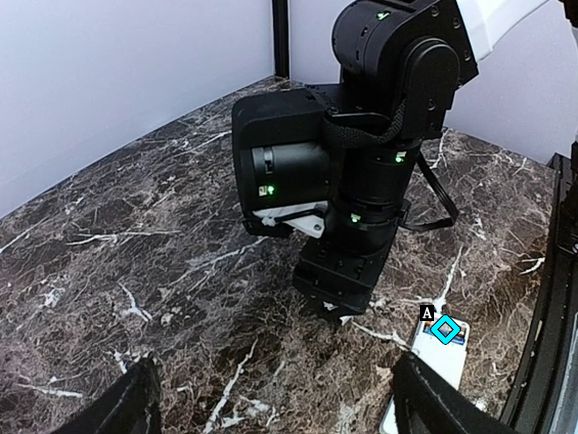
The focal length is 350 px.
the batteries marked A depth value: 11.7 in
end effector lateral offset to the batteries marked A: Right: 6.7 in
